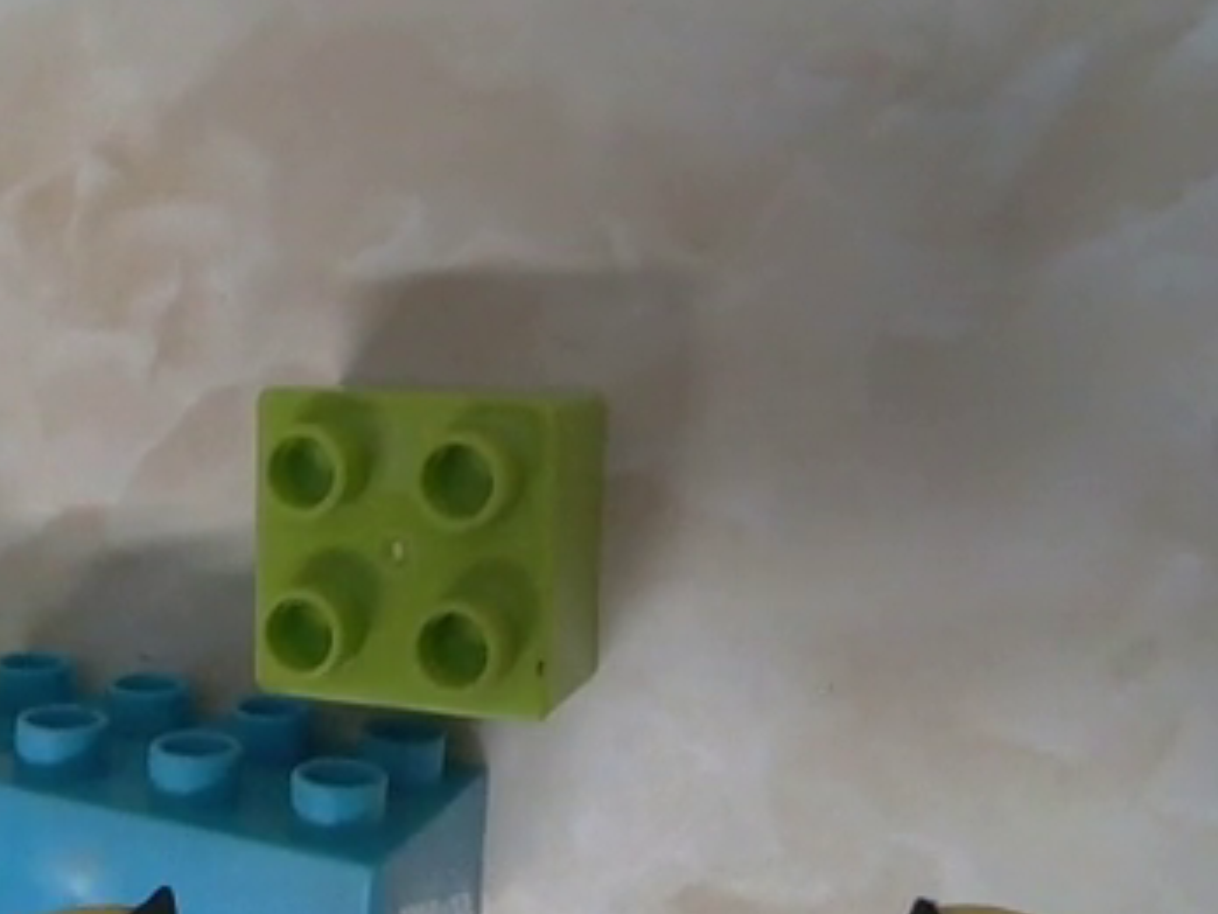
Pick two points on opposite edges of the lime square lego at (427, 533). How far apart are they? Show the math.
Actual size ≈ 3.2 cm
Opposite edges: (421, 714), (433, 392)
Size in pixels = √((433 - 421)² + (714 - 392)²) = 322 px
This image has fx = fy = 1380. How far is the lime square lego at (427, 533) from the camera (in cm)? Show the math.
Distance from the camera = focal length · actual size / size in pixels = 1380 · 3.2 / 322 = 13.7 cm
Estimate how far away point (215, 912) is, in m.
0.131
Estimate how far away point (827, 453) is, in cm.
14.2
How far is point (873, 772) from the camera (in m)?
0.143
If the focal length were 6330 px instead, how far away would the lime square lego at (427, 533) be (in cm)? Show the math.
Distance from the camera = focal length · actual size / size in pixels = 6330 · 3.2 / 322 = 62.9 cm
